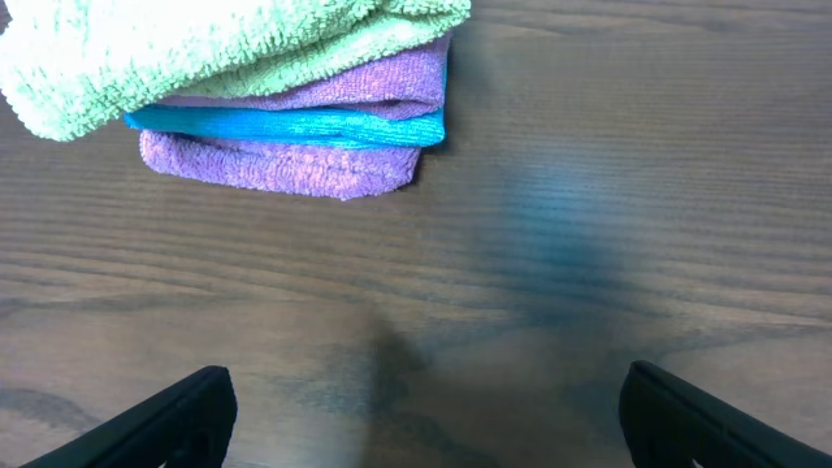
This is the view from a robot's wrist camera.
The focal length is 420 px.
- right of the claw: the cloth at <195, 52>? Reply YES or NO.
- NO.
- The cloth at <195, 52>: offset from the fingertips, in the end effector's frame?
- Left 7.3 cm, up 6.6 cm, forward 8.0 cm.
